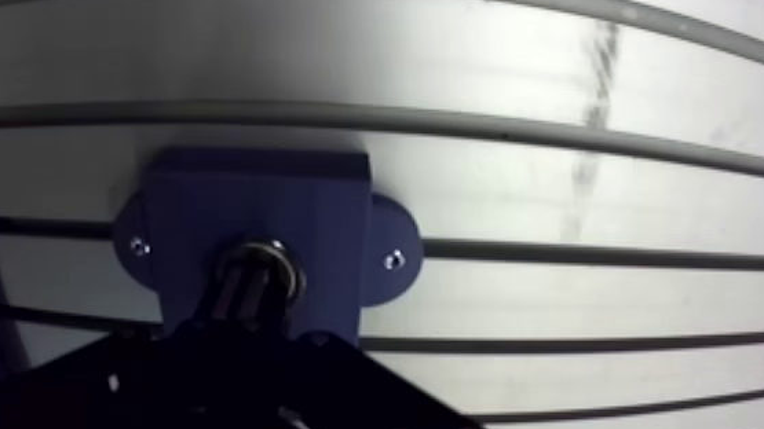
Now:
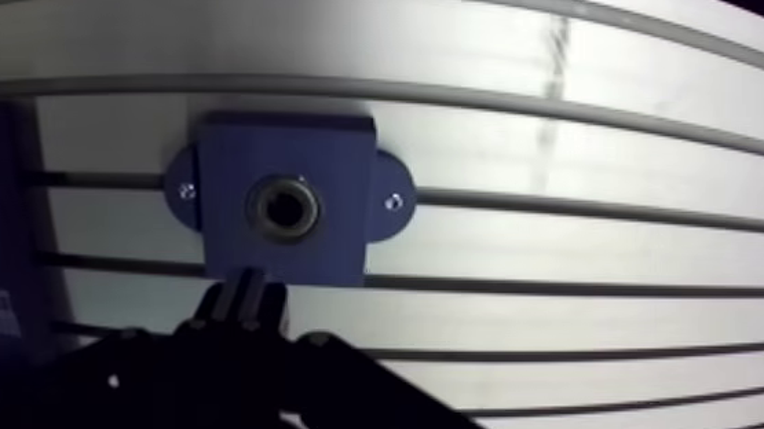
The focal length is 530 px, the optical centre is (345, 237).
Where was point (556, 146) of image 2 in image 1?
[595, 185]
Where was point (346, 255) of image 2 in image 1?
[336, 320]
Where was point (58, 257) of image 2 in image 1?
[10, 309]
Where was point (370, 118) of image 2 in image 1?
[364, 155]
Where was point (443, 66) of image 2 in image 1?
[459, 87]
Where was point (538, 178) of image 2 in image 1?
[572, 223]
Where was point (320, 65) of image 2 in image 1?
[302, 88]
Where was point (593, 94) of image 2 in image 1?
[643, 120]
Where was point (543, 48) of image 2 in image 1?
[584, 64]
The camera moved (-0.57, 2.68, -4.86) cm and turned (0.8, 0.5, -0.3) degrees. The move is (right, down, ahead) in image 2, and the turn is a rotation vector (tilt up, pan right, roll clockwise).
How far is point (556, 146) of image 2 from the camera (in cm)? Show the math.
In image 1: (595, 185)
Lens distortion: too large to triangulate
Estimated depth ≈ 23.9 cm
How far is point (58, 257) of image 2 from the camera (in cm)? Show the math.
In image 1: (10, 309)
Lens distortion: too large to triangulate
Estimated depth ≈ 27.4 cm
